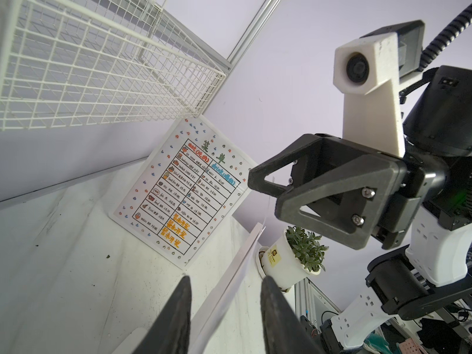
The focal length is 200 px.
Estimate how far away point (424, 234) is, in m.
0.28
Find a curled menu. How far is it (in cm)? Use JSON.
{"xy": [188, 189], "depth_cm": 46.5}
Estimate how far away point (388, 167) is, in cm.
13.0
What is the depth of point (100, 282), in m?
0.37
